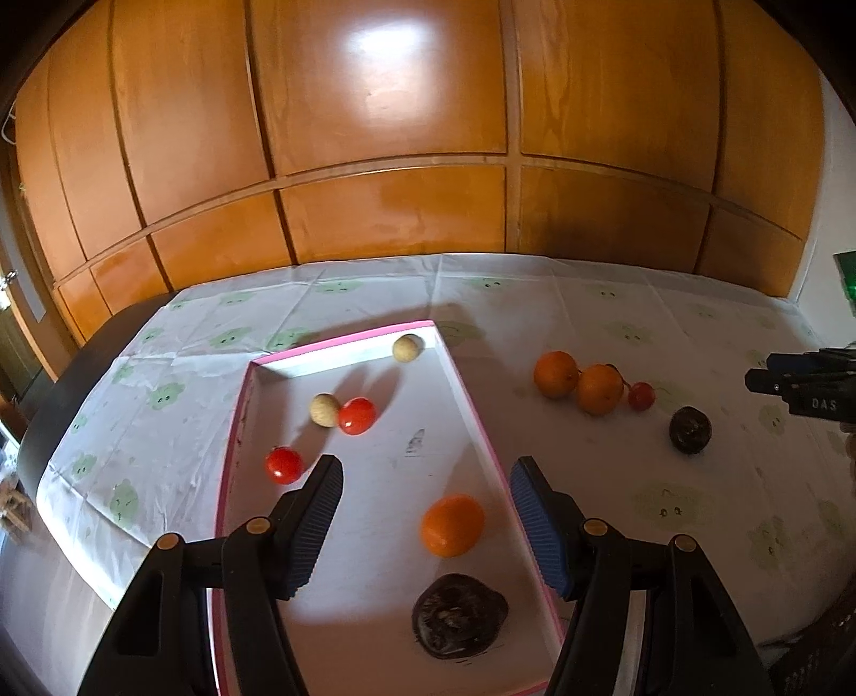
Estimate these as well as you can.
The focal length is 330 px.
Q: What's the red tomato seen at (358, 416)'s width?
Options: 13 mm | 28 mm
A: 28 mm
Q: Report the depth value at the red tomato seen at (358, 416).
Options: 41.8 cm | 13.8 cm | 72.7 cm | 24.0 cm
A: 24.0 cm
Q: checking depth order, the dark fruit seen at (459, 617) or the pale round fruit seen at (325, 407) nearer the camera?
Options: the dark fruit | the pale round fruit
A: the dark fruit
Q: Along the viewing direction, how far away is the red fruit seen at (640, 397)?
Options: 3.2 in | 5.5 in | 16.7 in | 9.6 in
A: 9.6 in
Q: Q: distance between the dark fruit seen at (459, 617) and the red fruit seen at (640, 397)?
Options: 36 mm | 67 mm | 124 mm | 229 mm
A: 229 mm
